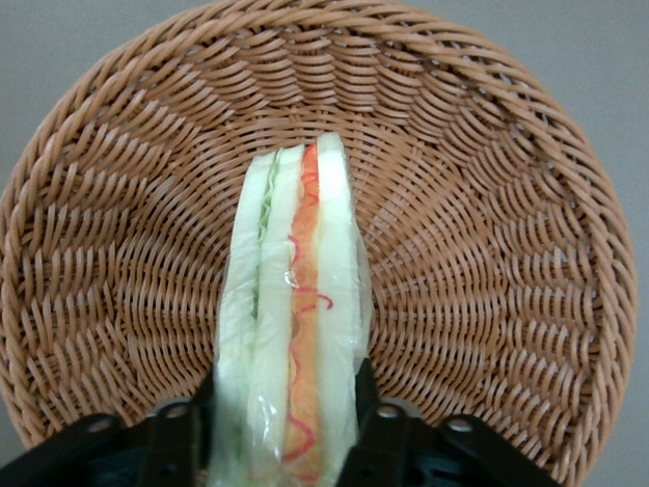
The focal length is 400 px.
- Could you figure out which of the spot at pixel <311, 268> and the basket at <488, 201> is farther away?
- the basket at <488, 201>
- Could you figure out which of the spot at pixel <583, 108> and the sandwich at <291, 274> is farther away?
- the spot at pixel <583, 108>
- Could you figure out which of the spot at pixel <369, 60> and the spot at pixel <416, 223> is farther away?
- the spot at pixel <416, 223>
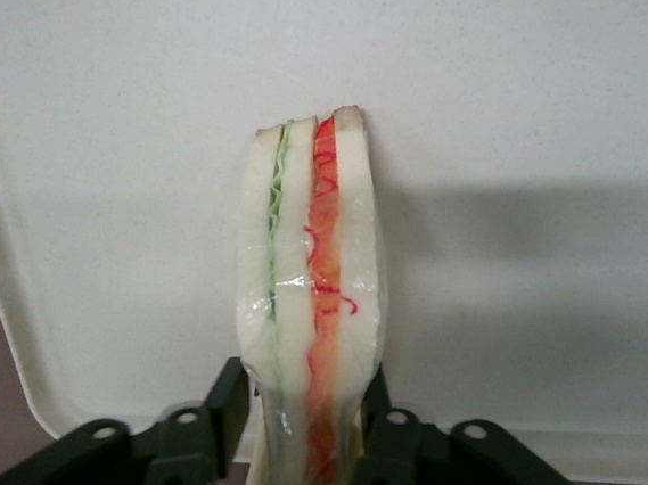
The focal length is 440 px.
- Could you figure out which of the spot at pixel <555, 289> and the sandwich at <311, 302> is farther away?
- the spot at pixel <555, 289>
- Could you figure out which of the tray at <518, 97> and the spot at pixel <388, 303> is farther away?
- the spot at pixel <388, 303>
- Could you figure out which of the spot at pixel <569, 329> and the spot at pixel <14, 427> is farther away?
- the spot at pixel <14, 427>
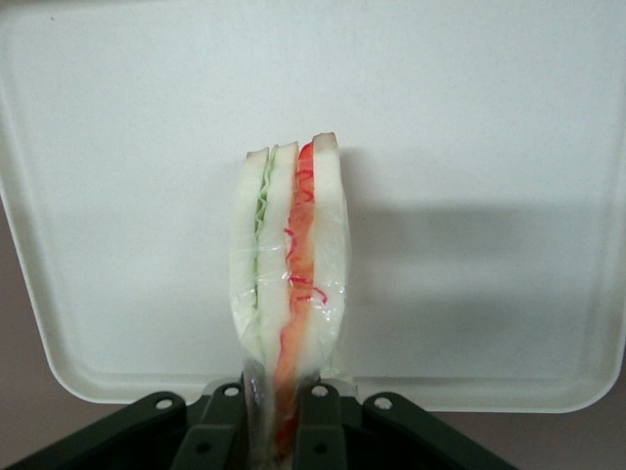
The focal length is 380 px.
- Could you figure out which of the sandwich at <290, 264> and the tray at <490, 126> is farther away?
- the tray
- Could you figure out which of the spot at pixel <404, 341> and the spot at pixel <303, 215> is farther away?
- the spot at pixel <404, 341>
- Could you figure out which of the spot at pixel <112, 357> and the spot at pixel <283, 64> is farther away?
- the spot at pixel <112, 357>
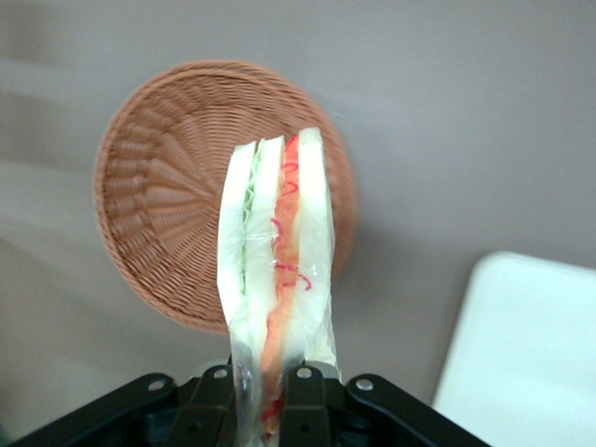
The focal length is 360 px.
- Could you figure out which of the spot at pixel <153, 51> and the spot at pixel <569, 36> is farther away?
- the spot at pixel <153, 51>
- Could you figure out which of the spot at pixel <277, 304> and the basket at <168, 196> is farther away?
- the basket at <168, 196>
